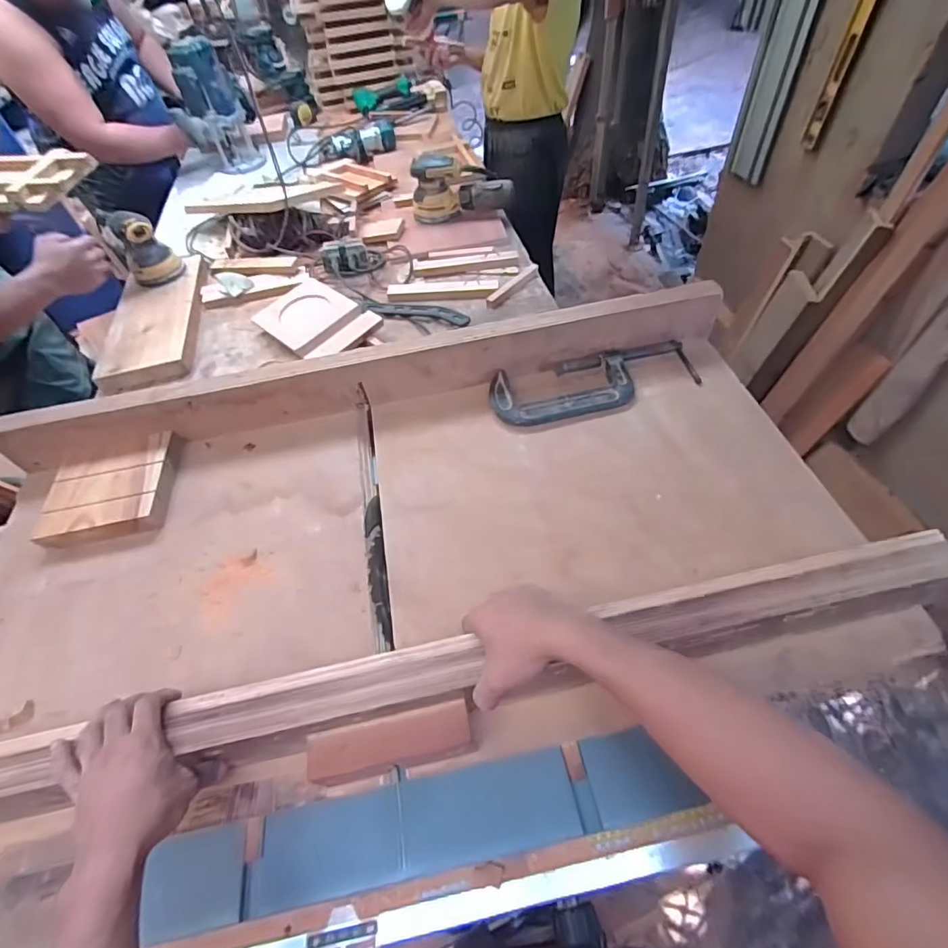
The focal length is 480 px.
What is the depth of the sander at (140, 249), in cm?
110.5
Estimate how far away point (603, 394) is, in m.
0.810
